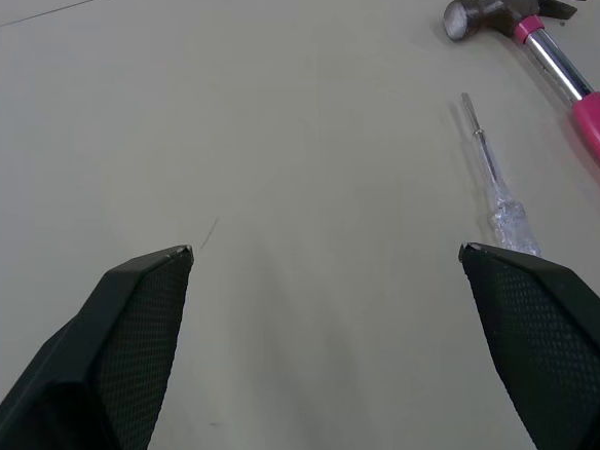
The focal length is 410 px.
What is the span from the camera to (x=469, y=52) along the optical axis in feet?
0.734

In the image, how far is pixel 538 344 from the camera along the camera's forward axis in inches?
2.81

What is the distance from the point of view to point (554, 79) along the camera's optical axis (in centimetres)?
21.2

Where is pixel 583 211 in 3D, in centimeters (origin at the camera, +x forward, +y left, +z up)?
(18.7, -13.2, 0.6)

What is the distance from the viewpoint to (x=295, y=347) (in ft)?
0.520

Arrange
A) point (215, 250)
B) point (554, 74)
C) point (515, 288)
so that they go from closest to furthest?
point (515, 288)
point (215, 250)
point (554, 74)

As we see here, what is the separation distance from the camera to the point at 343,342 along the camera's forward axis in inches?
6.26

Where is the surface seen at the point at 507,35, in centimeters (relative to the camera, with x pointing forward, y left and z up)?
(22.5, -11.6, 10.7)

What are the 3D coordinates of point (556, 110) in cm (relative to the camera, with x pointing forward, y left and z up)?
(20.9, -13.4, 6.0)

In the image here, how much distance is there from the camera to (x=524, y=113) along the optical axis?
209mm

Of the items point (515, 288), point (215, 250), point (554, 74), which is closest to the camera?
point (515, 288)

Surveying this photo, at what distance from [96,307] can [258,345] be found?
0.333ft

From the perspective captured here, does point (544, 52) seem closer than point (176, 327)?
No

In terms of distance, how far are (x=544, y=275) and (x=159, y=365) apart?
74 millimetres

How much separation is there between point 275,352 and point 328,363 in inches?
0.82

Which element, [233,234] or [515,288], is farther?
[233,234]

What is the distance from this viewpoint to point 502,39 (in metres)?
0.227

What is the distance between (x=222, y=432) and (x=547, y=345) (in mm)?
117

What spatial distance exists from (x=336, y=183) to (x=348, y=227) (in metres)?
0.023

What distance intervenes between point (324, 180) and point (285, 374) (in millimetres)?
87

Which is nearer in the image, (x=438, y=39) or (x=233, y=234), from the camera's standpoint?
(x=233, y=234)

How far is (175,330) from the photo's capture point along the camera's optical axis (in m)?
0.090

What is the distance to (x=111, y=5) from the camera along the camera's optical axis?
233 mm
